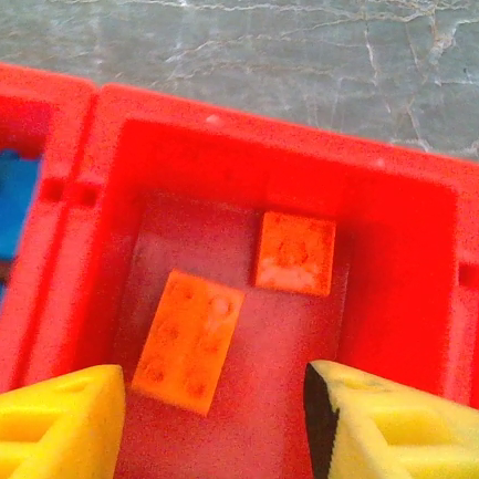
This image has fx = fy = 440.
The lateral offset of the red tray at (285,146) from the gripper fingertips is twenty-two millimetres to the right.
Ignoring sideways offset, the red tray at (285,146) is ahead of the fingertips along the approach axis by fifty-six millimetres.
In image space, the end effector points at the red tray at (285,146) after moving up.
